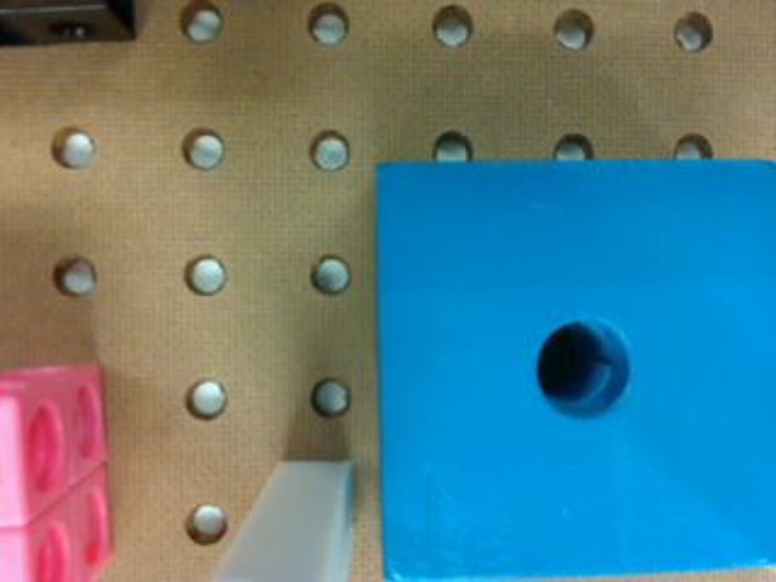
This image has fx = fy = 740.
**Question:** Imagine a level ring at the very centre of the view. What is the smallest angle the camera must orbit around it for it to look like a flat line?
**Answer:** 87 deg

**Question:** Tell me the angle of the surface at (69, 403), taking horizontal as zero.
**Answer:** 88 deg

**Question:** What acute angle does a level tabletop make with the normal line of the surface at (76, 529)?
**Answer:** 0 deg

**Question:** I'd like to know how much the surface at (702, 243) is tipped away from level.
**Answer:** 2 deg

